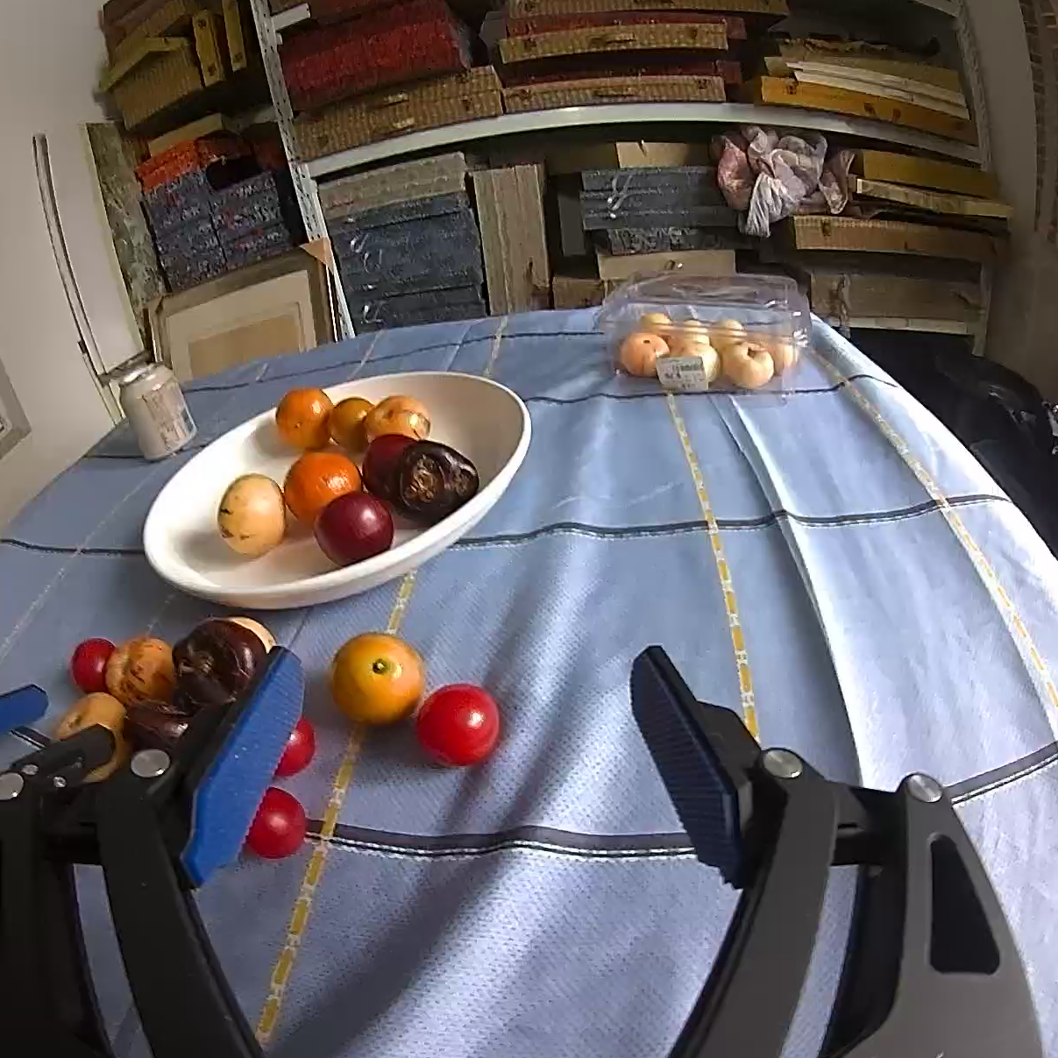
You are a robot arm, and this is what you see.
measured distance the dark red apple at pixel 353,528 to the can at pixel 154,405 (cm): 34.5
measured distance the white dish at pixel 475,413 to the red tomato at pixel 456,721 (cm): 24.5
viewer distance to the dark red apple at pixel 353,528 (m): 0.257
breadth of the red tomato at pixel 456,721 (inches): 1.2
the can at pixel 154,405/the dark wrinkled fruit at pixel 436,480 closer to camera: dark wrinkled fruit
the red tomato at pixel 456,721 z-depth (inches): 7.0
